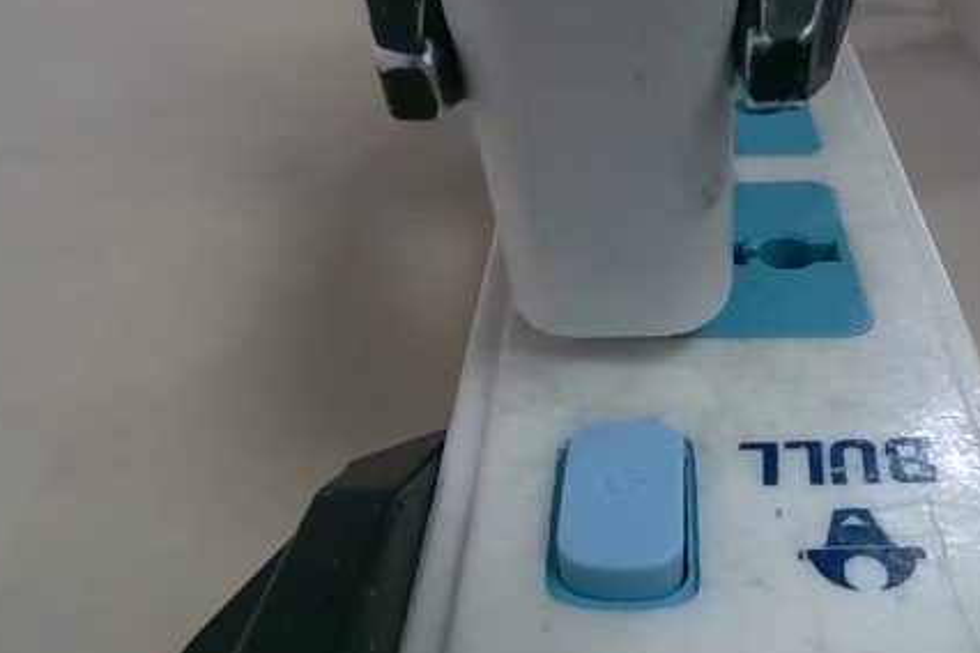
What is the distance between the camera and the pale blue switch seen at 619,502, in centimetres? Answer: Close to 7.6 cm.
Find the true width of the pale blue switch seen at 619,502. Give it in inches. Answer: That'd be about 0.4 in.
